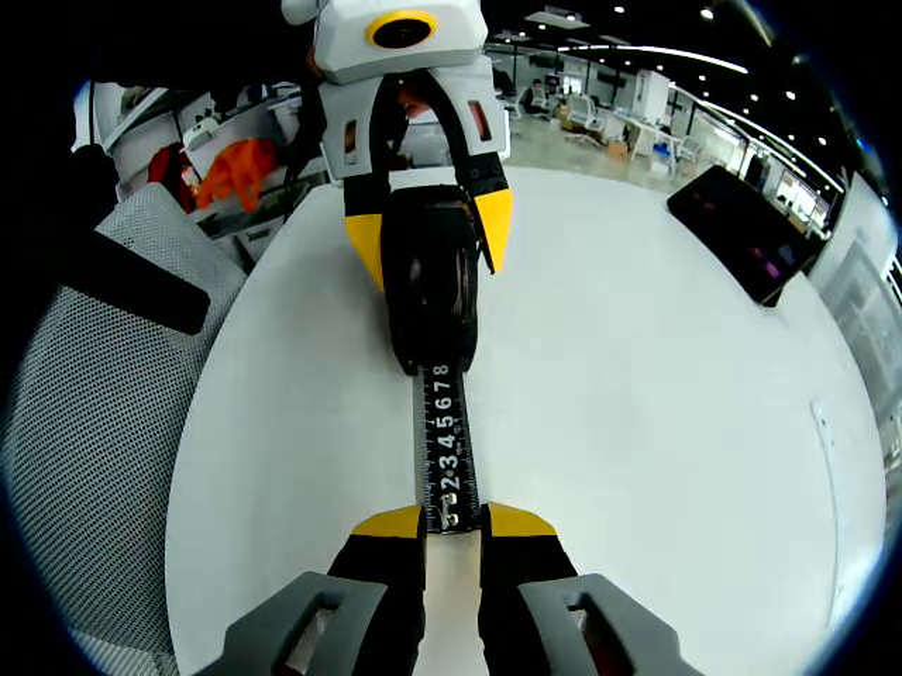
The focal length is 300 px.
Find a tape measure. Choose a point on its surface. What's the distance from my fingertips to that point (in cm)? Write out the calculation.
Where the fingertips would meet: at (464, 494), depth ~ 12.5 cm
Tape measure: at (448, 493), depth ~ 11.5 cm
Forward = object depth - fingertip depth = 11.5 - 12.5 = -1.0 cm
Right of the fingertips ~ -0.7 cm
Down from the fingertips ~ -0.5 cm
Distance = sqrt(forward**2 + right**2 + down**2) = sqrt((-1.0)**2 + (-0.7)**2 + (-0.5)**2) = 1.3 cm
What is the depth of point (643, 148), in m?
2.620
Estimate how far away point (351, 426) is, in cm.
15.5
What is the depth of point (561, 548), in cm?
7.2
